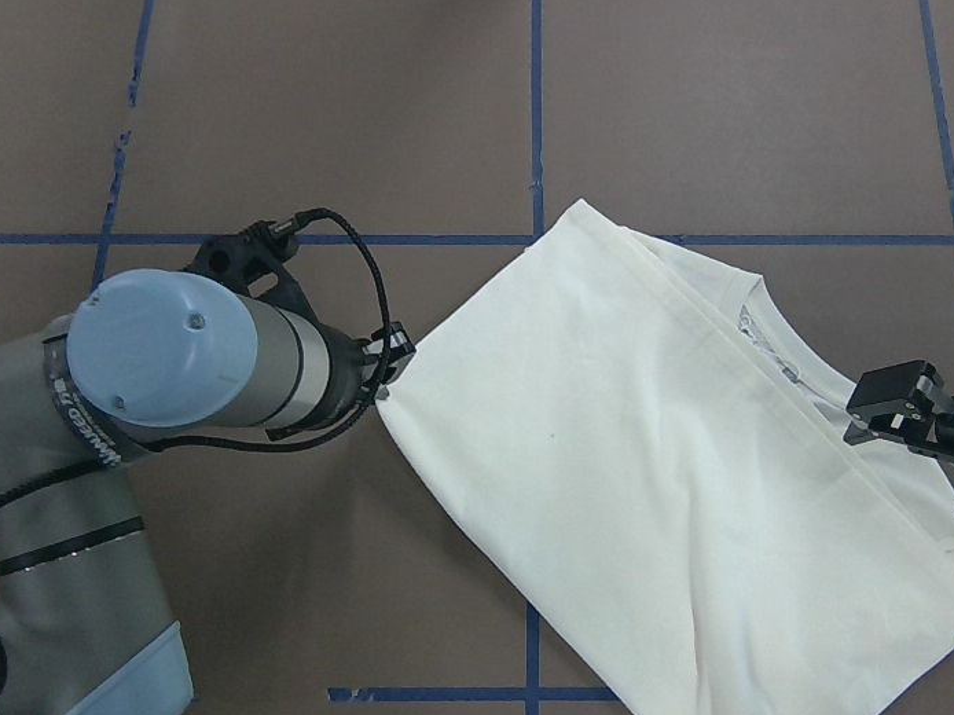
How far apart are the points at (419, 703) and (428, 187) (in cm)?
46.4
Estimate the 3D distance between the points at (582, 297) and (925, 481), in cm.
33.4
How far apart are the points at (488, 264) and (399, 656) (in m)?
0.352
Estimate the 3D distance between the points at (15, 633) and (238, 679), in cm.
30.3
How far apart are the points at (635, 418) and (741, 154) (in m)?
0.293
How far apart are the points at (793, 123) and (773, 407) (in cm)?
29.9
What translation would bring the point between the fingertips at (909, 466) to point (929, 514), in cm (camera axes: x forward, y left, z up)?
16.2, -7.6, -5.9
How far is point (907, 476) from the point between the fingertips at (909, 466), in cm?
19.2
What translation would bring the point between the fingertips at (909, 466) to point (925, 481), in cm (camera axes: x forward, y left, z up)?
17.8, -7.9, -3.3
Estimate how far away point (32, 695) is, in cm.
47.9
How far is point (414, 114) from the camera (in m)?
0.943
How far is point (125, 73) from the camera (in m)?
0.957
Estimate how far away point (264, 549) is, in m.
0.795
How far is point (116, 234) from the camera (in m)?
0.895
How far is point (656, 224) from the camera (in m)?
0.901
